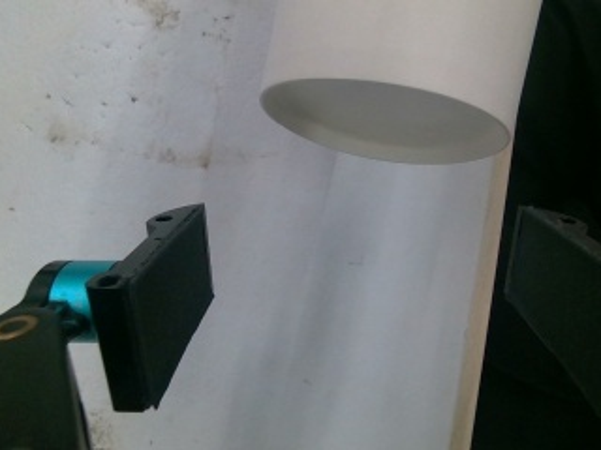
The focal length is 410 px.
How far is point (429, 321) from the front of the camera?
0.198m

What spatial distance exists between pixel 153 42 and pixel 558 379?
0.406 metres

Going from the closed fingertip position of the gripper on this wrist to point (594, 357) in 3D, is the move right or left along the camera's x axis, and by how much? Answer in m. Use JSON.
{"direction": "right", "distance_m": 0.041}

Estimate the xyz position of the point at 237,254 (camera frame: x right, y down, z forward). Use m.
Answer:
(-0.030, 0.014, 0.196)

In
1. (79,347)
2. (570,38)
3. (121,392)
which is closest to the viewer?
(121,392)

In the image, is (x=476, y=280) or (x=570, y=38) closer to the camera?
(x=476, y=280)

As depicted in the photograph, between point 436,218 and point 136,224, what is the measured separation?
5.69 inches

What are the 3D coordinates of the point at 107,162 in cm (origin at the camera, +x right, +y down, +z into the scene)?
(-9.0, -2.9, 19.6)

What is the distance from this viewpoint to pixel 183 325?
0.093 metres

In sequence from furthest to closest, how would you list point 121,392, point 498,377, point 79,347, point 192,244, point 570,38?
point 498,377 > point 570,38 > point 79,347 > point 192,244 > point 121,392

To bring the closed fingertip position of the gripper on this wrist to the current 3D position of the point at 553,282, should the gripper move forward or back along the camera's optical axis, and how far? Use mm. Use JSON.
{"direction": "back", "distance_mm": 24}

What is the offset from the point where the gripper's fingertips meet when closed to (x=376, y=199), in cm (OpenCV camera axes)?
(2.2, -2.0, 8.6)

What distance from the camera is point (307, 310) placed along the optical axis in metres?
0.196

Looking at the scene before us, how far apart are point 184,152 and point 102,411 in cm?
12.5

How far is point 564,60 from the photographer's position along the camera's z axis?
0.324 m

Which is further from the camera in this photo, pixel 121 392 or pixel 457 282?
pixel 457 282

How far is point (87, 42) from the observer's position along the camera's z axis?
19.8 cm

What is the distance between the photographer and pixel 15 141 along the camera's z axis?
0.638ft

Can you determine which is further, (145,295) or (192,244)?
(192,244)

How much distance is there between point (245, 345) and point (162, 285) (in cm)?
11.9

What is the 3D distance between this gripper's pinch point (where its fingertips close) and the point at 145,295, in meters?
0.057

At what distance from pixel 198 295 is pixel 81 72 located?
5.86 inches

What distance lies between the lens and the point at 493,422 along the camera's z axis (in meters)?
0.375

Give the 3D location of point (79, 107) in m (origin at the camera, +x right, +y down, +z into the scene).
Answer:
(-0.103, -0.055, 0.196)

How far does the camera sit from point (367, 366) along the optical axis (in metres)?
0.196

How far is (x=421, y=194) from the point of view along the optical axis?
0.656ft

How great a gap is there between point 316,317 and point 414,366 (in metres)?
0.054
